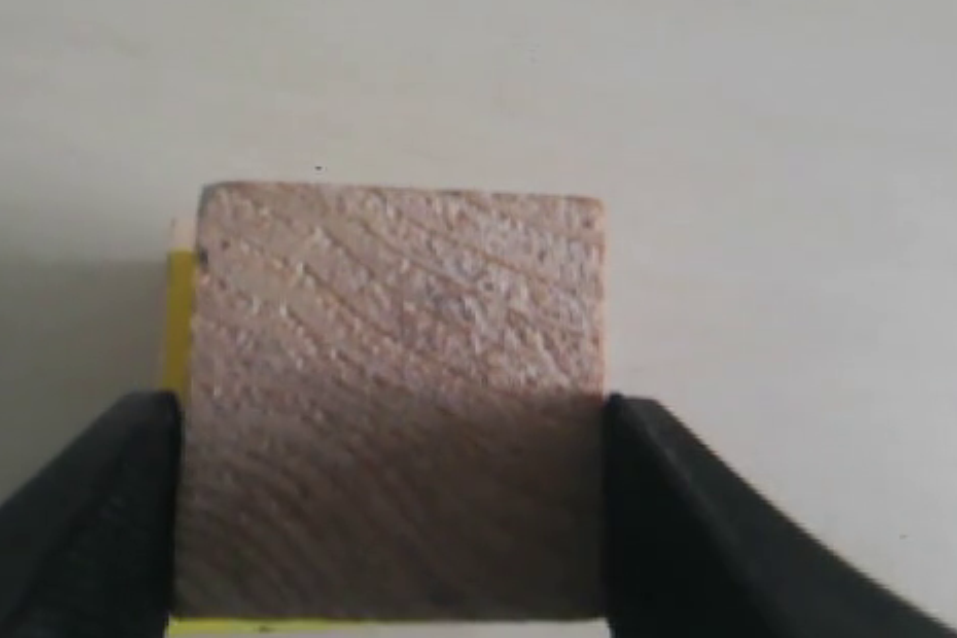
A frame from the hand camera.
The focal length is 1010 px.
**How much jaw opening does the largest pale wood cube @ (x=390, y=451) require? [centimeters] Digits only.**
4.5

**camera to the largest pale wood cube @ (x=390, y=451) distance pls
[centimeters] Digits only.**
10.0

